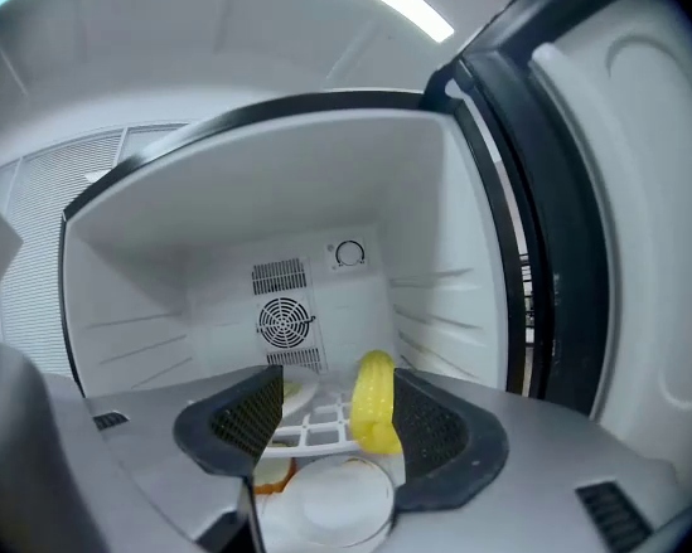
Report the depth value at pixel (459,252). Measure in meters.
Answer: 0.128m
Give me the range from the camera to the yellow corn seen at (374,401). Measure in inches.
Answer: 4.9in
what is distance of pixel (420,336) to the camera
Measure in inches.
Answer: 8.5in
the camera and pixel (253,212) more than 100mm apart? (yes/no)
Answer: Yes
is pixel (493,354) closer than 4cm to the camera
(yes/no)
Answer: No
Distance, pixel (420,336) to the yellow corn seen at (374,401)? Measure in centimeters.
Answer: 11.3cm
